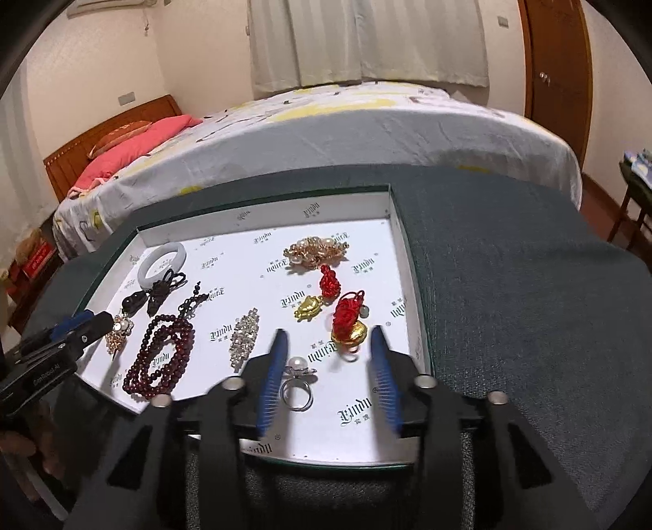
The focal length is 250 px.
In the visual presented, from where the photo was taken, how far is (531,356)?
114mm

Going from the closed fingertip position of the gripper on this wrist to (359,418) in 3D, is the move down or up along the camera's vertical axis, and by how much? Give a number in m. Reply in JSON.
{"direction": "down", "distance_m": 0.039}

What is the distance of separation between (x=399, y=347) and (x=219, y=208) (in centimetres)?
22.2

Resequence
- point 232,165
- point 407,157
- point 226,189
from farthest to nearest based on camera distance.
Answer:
1. point 232,165
2. point 226,189
3. point 407,157

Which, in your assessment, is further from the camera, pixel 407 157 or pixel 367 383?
pixel 407 157

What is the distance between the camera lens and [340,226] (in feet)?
0.764

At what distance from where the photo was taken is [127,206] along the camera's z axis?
0.541 m

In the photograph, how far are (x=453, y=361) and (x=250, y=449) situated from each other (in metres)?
0.126

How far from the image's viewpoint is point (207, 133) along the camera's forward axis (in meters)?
0.646

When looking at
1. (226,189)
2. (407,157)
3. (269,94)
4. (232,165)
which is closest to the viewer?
(407,157)

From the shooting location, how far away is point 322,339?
0.501 ft

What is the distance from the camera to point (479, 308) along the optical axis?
0.490 feet

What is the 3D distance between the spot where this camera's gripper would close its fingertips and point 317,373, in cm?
2.4

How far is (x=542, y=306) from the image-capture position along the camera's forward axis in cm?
13.5

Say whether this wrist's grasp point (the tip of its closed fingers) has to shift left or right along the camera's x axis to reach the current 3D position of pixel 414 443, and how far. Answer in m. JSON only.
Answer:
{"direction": "right", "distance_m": 0.041}

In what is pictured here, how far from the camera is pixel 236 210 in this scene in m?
0.242

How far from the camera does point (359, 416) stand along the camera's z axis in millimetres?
115

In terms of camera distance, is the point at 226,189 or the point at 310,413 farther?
the point at 226,189

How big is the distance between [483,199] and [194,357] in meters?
0.343

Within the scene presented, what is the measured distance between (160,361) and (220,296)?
75 mm

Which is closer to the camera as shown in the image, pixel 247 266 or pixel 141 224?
pixel 247 266

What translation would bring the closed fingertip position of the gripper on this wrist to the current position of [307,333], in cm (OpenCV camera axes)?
(-1.5, 0.2, 2.8)

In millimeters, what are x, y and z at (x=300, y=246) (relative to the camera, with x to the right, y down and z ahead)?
(-23, -21, 193)

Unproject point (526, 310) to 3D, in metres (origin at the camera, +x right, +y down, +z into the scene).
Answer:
(0.142, 0.027, 0.138)

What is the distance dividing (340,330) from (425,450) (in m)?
0.092

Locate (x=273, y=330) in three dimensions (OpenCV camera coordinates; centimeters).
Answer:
(-3.8, 3.8, 16.3)

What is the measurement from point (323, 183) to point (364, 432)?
1.038 ft
